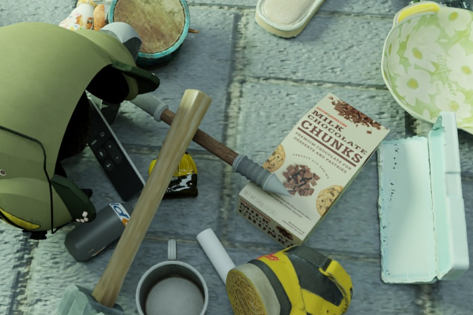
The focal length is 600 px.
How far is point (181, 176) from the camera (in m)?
0.783
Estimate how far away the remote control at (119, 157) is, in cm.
80.5
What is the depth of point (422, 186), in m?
0.695
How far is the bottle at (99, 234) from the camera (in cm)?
77.3
